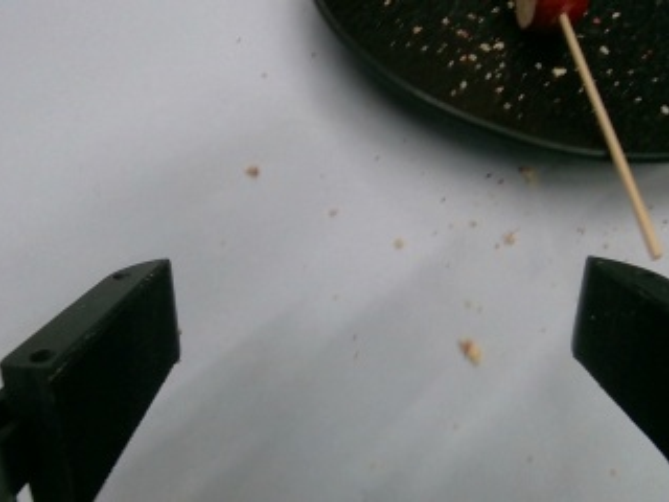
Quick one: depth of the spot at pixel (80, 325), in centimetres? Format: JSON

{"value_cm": 6.7}

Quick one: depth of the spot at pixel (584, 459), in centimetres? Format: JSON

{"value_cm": 12.0}

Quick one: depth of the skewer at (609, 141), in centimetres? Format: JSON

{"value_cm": 14.2}

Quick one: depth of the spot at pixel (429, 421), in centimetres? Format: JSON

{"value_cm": 12.2}

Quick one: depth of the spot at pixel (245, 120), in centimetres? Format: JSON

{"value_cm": 16.8}

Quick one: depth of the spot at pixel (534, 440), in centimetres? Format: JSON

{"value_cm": 12.2}

